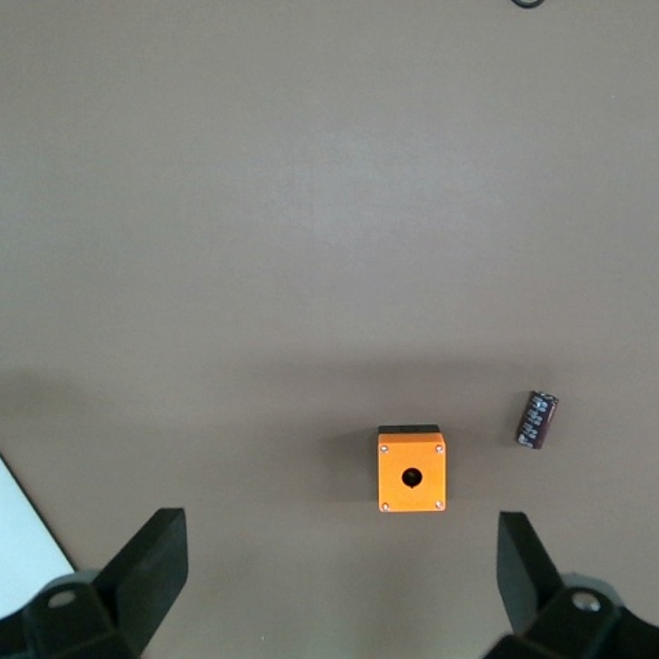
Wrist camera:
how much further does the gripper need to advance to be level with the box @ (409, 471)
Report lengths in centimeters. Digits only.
40.2

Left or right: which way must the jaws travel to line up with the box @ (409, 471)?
right

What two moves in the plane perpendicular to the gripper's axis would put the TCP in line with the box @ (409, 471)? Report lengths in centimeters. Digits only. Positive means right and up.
[4.5, -14.1]

